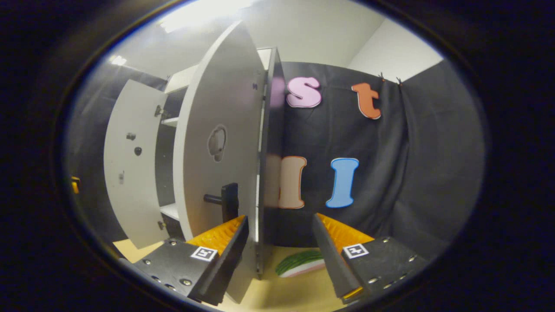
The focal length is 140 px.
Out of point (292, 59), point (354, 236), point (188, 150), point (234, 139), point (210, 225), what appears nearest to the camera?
point (354, 236)

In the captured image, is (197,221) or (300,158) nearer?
(197,221)

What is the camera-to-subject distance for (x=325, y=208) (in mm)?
685

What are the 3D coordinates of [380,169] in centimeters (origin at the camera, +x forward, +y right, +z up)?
(63.3, 58.6, -6.4)

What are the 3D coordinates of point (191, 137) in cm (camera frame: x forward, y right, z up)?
(11.3, -8.2, 2.4)

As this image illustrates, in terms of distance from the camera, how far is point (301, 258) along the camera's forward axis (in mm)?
468

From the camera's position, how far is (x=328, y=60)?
61.00 inches

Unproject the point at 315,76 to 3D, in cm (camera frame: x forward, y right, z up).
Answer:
(66.7, 22.1, 55.6)

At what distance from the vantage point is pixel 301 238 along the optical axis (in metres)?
0.70

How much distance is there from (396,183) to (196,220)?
952 millimetres

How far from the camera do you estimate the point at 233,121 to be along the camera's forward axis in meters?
0.20

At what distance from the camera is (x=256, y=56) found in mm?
246

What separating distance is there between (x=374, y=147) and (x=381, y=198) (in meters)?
0.34

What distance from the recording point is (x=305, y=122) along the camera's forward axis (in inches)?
26.76

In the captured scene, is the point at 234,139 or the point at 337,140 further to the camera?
the point at 337,140

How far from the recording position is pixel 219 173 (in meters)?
0.17

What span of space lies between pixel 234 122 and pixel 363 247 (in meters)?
0.23

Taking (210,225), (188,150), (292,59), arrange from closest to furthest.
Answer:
(188,150) → (210,225) → (292,59)

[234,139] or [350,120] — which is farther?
[350,120]

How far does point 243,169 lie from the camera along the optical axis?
25.2 centimetres

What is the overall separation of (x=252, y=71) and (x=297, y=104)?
1.582ft

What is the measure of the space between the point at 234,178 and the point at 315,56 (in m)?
2.33

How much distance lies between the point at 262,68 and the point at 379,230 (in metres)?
1.17
